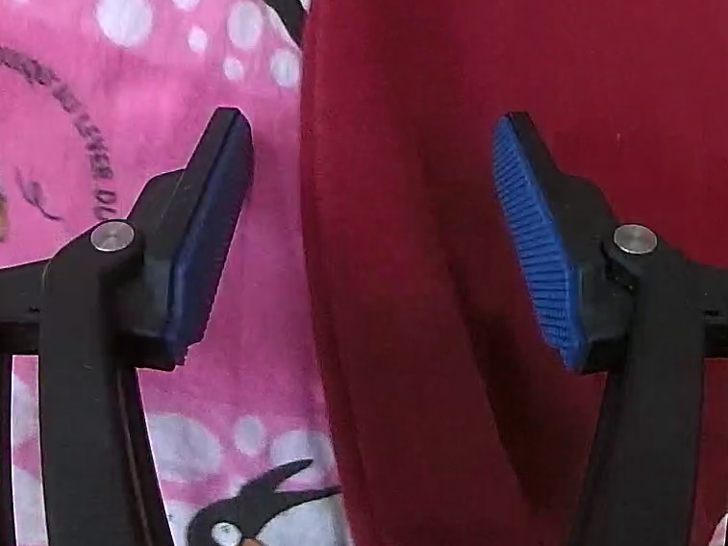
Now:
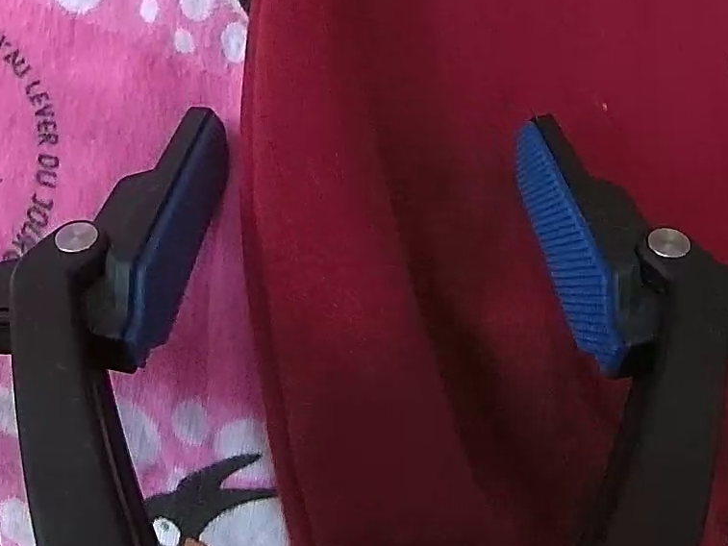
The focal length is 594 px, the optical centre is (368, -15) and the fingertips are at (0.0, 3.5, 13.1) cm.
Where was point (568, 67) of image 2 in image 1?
[583, 91]
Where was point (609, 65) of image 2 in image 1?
[619, 89]
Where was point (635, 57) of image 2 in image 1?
[643, 80]
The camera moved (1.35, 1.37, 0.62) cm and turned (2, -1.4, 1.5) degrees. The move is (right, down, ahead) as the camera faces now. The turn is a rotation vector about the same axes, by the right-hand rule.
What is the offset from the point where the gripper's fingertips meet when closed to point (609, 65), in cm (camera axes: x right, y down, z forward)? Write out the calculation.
Same point in image 1: (619, 89)
Lens distortion: too large to triangulate
Depth ≈ 14.8 cm
Right of the camera ≈ 6.4 cm
Down from the camera ≈ 2.1 cm
Offset = (right, down, depth) - fingertips = (6.4, 2.1, 14.8) - (0.0, 3.5, 13.1) = (6.4, -1.4, 1.7) cm
Between the fingers? no
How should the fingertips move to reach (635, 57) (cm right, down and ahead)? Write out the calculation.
Same point in image 1: (643, 80)
Lens distortion: too large to triangulate
Depth ≈ 15.2 cm
Right of the camera ≈ 7.4 cm
Down from the camera ≈ 2.0 cm
Offset = (right, down, depth) - fingertips = (7.4, 2.0, 15.2) - (0.0, 3.5, 13.1) = (7.4, -1.5, 2.1) cm
Between the fingers? no
